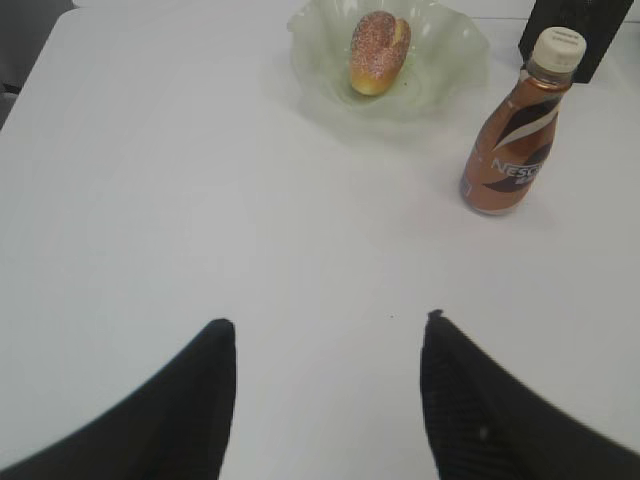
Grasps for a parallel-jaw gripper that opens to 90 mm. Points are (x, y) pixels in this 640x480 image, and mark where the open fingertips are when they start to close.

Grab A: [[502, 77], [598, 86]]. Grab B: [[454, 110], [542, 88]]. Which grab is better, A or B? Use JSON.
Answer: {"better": "A", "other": "finger_hits_object"}

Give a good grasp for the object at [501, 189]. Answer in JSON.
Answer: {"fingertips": [[502, 61], [589, 96]]}

